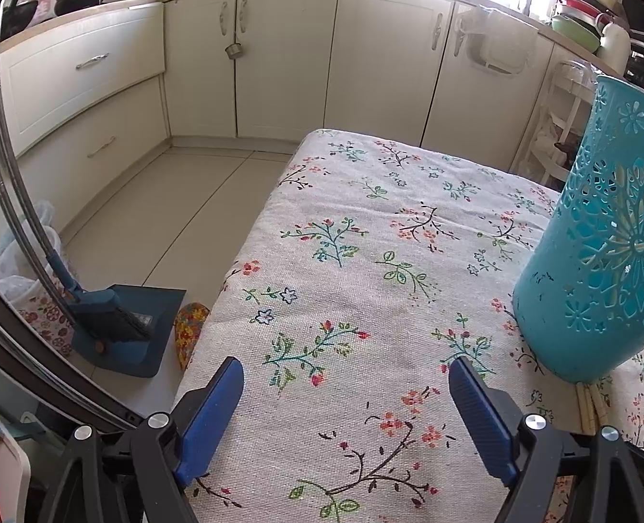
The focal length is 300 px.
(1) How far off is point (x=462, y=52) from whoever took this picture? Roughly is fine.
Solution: about 71 centimeters
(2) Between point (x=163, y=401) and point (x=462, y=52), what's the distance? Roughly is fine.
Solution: about 126 centimeters
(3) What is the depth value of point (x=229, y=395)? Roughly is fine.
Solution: about 10 centimeters
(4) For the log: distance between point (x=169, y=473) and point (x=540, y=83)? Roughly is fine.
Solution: about 120 centimeters
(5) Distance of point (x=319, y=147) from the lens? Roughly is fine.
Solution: about 28 centimeters
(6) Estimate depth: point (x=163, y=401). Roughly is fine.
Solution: about 49 centimeters
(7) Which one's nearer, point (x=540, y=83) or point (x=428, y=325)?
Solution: point (x=428, y=325)
